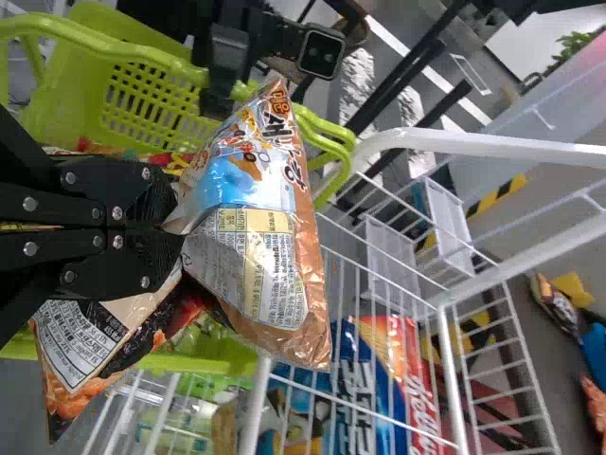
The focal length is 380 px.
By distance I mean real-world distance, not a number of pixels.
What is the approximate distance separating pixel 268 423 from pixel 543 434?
70.0 centimetres

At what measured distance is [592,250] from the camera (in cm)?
135.7

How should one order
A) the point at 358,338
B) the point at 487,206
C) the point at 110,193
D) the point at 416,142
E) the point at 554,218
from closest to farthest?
the point at 110,193 < the point at 416,142 < the point at 358,338 < the point at 554,218 < the point at 487,206

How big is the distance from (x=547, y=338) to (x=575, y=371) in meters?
0.106

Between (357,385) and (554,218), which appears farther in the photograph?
(554,218)

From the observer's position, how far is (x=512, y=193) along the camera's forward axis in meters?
1.821

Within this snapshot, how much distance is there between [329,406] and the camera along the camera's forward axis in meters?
0.414

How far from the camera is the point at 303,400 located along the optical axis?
434mm

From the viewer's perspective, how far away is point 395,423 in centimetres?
37.2

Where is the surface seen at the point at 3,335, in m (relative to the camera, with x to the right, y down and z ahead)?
(-0.080, 0.029, 0.097)

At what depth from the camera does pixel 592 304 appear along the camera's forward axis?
135.8 centimetres

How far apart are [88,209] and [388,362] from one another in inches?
15.50

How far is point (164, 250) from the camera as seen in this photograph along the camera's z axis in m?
0.156

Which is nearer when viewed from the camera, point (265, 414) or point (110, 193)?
point (110, 193)

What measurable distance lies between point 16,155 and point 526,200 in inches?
77.08

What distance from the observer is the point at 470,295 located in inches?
19.01

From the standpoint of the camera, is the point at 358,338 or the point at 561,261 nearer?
the point at 358,338

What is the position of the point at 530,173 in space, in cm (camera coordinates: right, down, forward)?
(106.8, -24.6, 177.1)

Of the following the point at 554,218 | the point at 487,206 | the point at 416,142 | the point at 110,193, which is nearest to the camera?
the point at 110,193

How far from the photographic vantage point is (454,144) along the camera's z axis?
0.307 metres

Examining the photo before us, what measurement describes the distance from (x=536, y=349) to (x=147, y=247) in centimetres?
114.1

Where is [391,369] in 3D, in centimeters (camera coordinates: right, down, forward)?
(9.7, 16.6, 42.9)

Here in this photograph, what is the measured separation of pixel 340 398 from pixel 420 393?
93 mm
